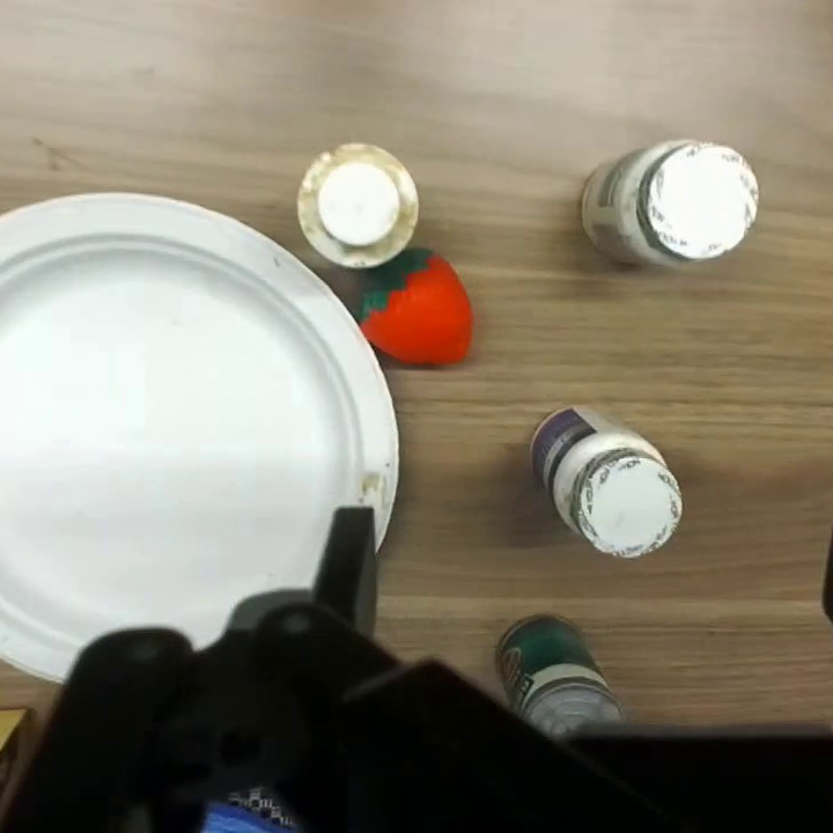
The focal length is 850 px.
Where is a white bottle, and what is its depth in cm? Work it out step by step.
Pixel: (603, 472)
Opposite edges: (569, 527), (640, 435)
Span in pixels = sqrt((640 - 569)^2 + (527 - 435)^2) = 116 px
Actual span ≈ 4.5 cm
Depth = focal length * actual span / span in pixels = 850 * 4.5 / 116 = 33.0 cm
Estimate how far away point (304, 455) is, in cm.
38.2
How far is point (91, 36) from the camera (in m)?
0.341
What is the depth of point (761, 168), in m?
0.376
